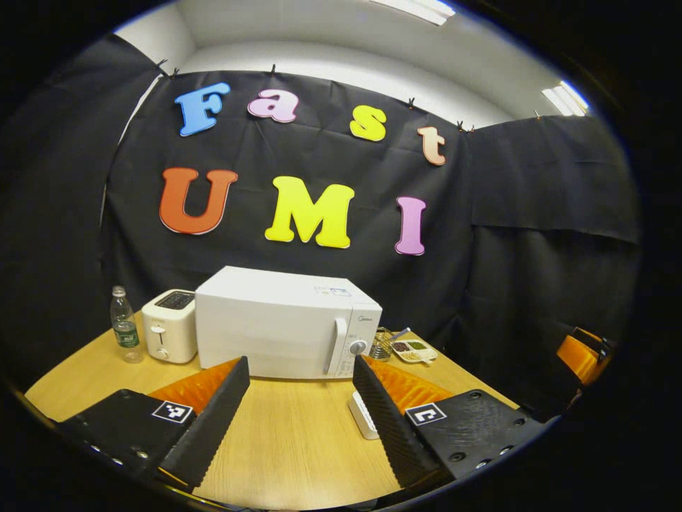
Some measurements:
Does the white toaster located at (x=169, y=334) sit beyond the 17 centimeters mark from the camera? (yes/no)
yes

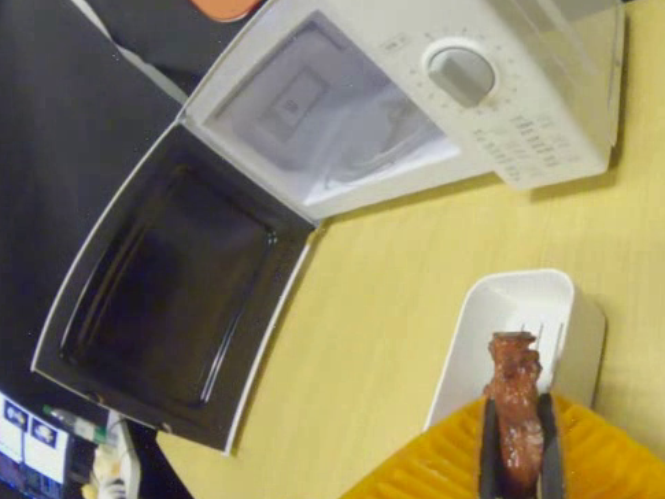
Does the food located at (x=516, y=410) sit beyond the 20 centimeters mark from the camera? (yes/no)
no

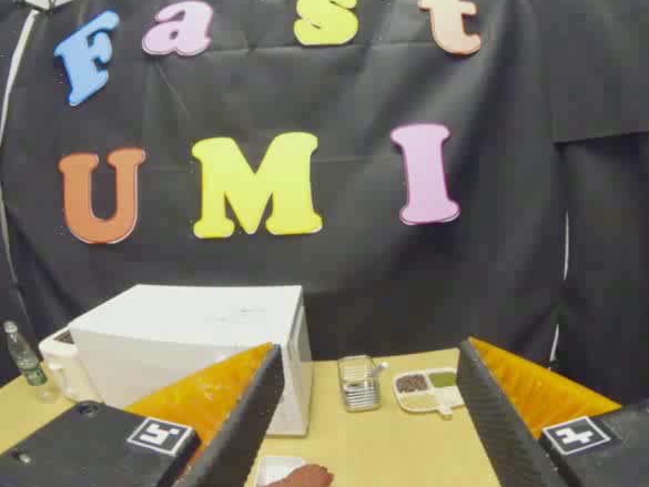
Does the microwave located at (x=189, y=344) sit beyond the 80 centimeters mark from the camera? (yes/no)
no

